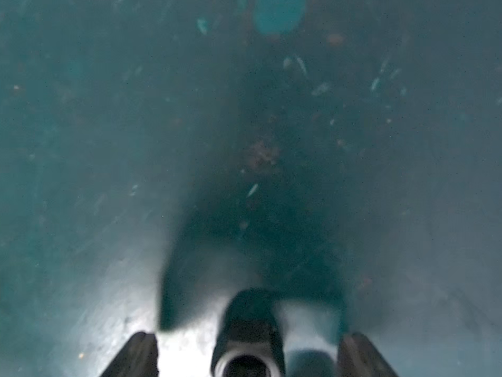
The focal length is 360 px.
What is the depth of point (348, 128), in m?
0.093
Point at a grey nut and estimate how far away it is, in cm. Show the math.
Location: (248, 359)
Opposite edges: (212, 360), (284, 364)
Size in pixels = sqrt((284 - 212)^2 + (364 - 360)^2) = 72 px
Real size ≈ 1.9 cm
Depth = focal length * real size / size in pixels = 360 * 1.9 / 72 = 9.5 cm
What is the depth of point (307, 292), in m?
0.100
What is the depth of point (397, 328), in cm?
10.0
